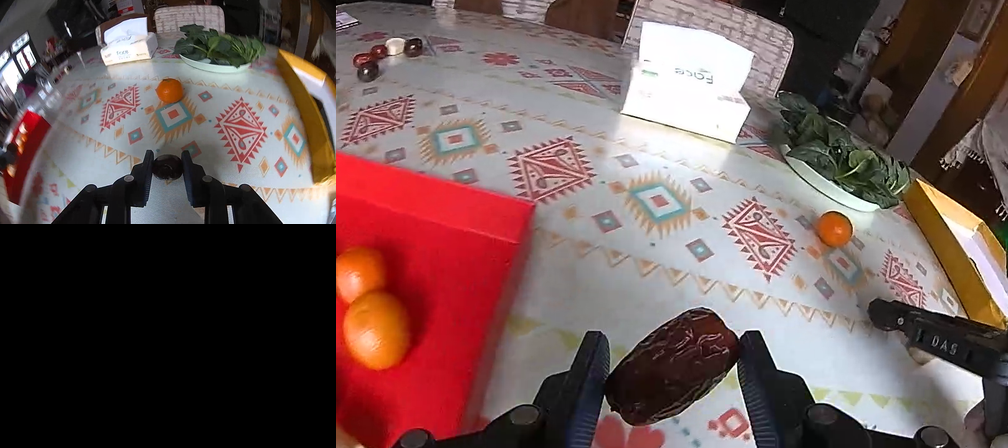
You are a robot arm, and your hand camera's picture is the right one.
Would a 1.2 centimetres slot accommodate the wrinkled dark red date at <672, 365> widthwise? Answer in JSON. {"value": false}
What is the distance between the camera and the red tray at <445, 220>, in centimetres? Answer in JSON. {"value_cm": 21.0}
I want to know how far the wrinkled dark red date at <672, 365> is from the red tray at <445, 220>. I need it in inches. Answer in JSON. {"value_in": 7.2}
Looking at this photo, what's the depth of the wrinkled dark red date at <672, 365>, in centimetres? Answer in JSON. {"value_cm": 10.4}
